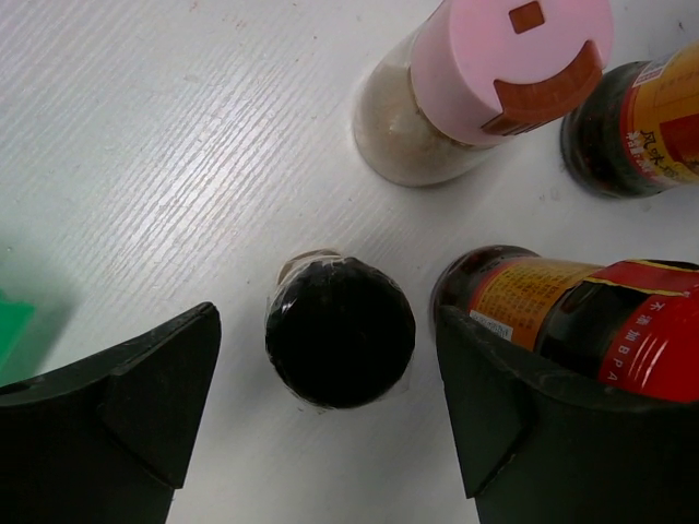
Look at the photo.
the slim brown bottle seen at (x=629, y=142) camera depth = 18.5 cm.
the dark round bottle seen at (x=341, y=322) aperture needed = 4.1 cm.
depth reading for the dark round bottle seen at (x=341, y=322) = 11.4 cm.
